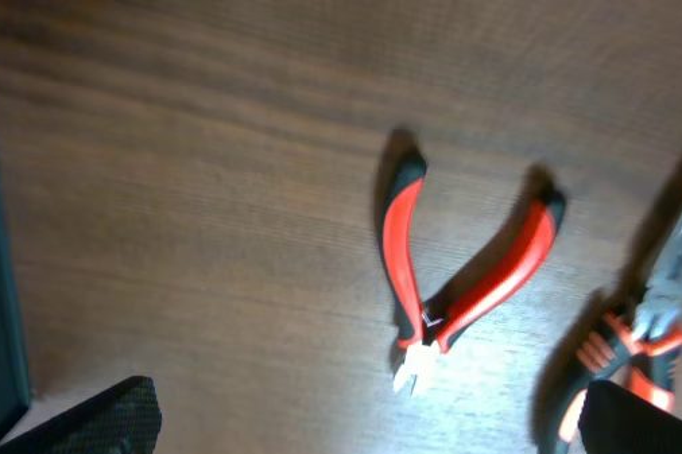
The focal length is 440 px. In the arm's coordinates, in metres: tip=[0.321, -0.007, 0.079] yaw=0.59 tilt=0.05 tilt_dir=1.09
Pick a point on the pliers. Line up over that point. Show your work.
Pliers: at (429, 334)
Spot straight below the gripper: (361, 239)
Offset right in the picture: about 0.028 m
Offset up in the picture: about -0.041 m
Picture right, in the arm's axes = (cos(yaw), sin(yaw)) = (cos(0.59), sin(0.59)) = (0.831, 0.556)
Picture up, in the arm's axes = (-sin(yaw), cos(yaw)) = (-0.556, 0.831)
Move = offset right * picture right + offset up * picture up = 0.028 * (0.831, 0.556) + (-0.041) * (-0.556, 0.831) = (0.046, -0.019) m
Goal = tip + move = (0.321, -0.007) + (0.046, -0.019) = (0.367, -0.026) m
Distance to move = sqrt(0.046^2 + (-0.019)^2) = 0.050 m
Lined up already (within 0.02 m)? 0.050 >= 0.02, so no
